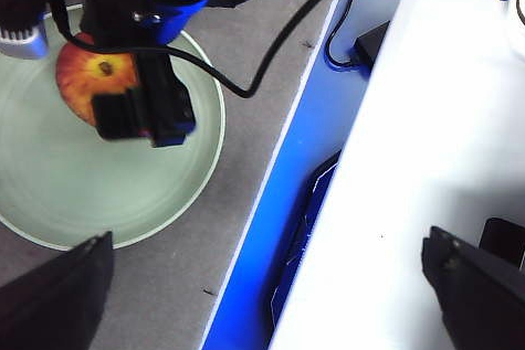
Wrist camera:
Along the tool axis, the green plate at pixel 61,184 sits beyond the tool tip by 25.0 centimetres.
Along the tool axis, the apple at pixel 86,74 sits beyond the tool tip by 26.7 centimetres.
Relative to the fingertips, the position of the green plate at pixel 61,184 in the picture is higher.
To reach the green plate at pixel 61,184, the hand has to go left.
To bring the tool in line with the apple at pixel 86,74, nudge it left.
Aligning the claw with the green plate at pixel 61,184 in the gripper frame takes 16.7 centimetres to the left and 9.9 centimetres down.
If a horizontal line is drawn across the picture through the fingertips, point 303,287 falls below it.
